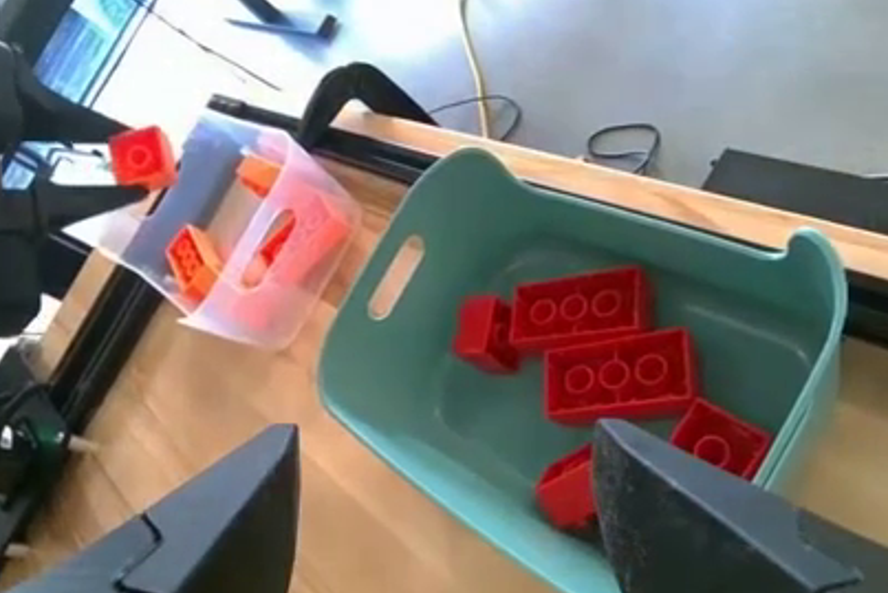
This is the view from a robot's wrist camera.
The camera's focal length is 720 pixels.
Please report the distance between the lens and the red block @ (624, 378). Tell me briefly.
Close to 12.6 inches.
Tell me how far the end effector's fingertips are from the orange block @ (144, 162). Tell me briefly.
About 15.2 inches.
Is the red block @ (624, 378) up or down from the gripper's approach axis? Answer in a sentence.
Move the gripper down.
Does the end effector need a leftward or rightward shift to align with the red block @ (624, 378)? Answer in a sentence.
I'm going with right.
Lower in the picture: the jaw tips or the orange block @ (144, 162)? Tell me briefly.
The jaw tips are lower in the picture.
